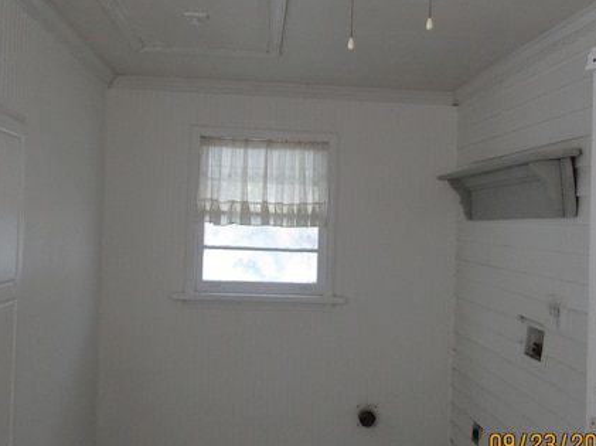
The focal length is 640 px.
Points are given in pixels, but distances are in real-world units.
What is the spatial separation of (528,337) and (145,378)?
7.73 ft

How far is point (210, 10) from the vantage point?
2723mm

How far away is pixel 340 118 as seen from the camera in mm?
4207

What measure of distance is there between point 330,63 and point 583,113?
1.41 m

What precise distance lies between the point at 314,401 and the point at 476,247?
4.72ft

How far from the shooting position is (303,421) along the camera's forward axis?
4191 millimetres

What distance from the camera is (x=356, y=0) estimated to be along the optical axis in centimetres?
254

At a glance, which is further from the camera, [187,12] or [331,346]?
[331,346]

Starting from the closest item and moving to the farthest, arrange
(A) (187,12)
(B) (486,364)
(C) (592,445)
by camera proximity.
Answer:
(C) (592,445)
(A) (187,12)
(B) (486,364)

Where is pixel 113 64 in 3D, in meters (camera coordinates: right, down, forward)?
(-1.08, -0.93, 3.74)

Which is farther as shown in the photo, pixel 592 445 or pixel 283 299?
pixel 283 299

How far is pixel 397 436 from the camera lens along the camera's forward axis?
13.9ft

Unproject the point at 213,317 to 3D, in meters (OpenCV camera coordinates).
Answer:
(-0.54, 0.61, 4.14)

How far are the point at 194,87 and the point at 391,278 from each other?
179 centimetres

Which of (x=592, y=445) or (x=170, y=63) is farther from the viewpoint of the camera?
(x=170, y=63)

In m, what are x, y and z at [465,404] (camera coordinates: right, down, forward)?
(1.04, 1.12, 3.99)

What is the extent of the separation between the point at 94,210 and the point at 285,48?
151 centimetres

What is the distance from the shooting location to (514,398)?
3262 mm

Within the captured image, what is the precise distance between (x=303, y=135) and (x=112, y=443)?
2.30 metres

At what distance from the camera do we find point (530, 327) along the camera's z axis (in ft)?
10.2

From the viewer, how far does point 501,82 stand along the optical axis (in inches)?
138

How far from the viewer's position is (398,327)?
4.23 m

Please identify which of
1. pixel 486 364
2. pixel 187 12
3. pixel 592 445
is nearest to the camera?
pixel 592 445
